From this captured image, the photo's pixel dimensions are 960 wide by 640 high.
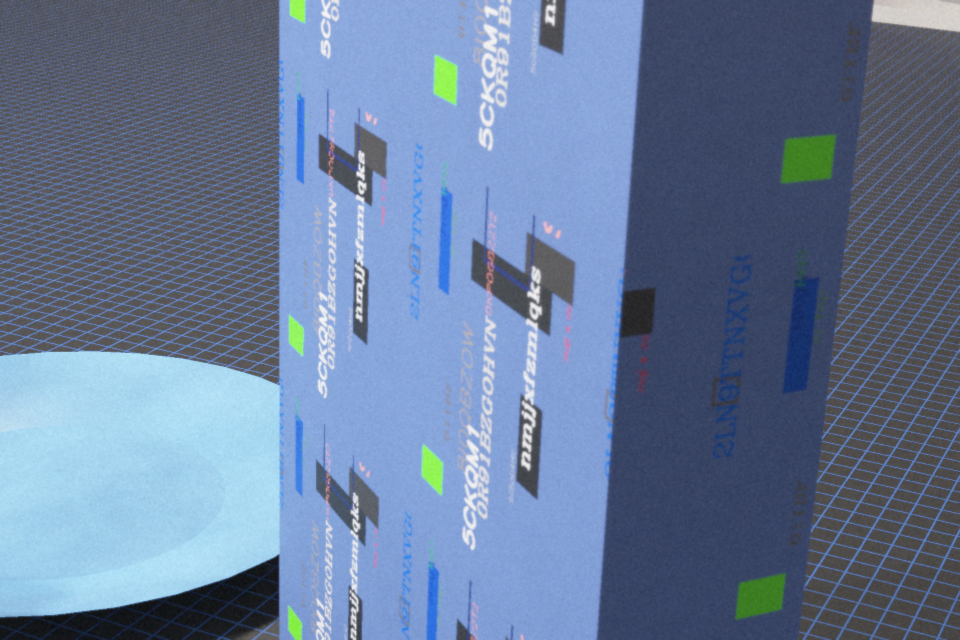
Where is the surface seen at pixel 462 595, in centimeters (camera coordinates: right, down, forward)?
(-0.4, 6.8, 43.3)

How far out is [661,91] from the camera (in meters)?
0.331

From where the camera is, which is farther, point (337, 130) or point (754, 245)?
point (337, 130)

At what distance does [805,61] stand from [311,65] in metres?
0.182

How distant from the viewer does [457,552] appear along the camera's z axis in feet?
1.419

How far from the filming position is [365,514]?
0.489 meters

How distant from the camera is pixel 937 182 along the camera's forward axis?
1.195 metres

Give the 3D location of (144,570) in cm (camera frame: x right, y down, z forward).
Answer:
(-12.0, 9.0, 62.6)

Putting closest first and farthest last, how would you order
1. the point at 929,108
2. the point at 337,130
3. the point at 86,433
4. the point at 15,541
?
1. the point at 337,130
2. the point at 15,541
3. the point at 86,433
4. the point at 929,108

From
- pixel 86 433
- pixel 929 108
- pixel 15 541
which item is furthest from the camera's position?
pixel 929 108

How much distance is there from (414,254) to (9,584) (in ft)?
0.853

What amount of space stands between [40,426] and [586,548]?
435 mm

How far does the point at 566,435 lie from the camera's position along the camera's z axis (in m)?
0.371

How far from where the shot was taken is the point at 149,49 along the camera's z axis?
1495 mm

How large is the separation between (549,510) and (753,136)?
0.313ft

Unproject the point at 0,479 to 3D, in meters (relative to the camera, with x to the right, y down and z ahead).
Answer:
(-0.193, 0.064, 0.700)

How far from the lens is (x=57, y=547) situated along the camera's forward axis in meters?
0.649

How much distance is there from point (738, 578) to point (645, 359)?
0.205 feet

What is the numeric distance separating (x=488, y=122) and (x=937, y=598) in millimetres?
343

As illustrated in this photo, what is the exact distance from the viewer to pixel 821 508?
715mm

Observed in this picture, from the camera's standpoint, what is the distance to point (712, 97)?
1.104 ft

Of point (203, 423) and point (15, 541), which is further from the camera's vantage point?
point (203, 423)

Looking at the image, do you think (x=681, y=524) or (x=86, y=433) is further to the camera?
(x=86, y=433)
